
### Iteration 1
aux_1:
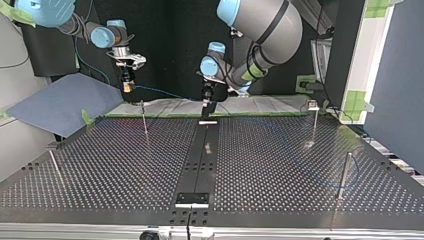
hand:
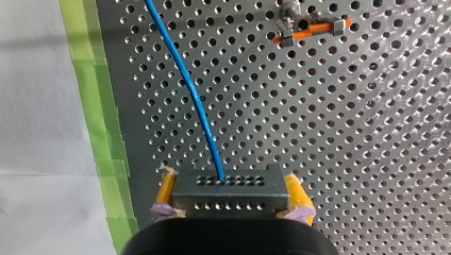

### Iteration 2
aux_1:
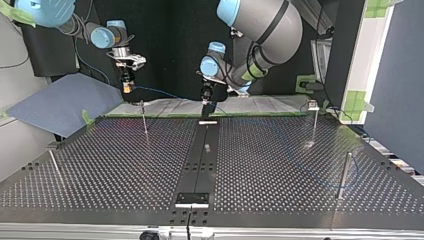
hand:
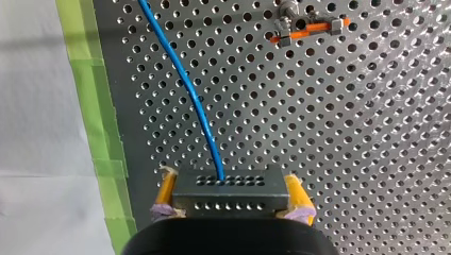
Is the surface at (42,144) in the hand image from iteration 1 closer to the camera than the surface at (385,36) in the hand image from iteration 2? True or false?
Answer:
False
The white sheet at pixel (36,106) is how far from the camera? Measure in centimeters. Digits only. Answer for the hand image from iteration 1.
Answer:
40.0
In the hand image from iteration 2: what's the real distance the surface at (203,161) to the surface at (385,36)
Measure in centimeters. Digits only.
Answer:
23.7
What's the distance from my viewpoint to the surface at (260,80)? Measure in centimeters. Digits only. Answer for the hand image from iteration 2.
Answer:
34.3
